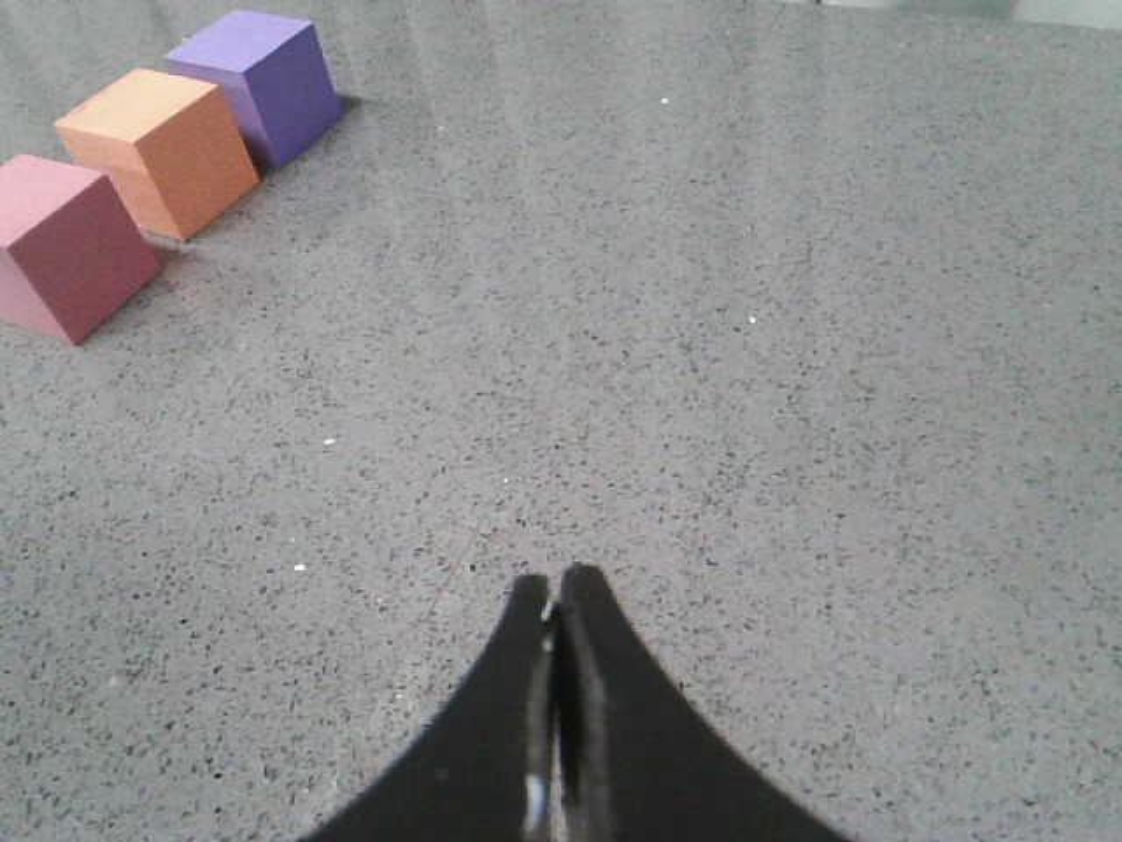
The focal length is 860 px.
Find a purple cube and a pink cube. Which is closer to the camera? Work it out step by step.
Purple cube: at (267, 62), depth ~ 47.0 cm
Pink cube: at (76, 258), depth ~ 40.1 cm
Compare the depths: 40.1 < 47.0
Answer: pink cube
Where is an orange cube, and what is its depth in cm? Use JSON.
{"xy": [162, 132], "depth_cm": 43.0}
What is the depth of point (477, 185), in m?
0.470
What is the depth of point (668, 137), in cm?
48.1
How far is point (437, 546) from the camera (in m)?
0.316
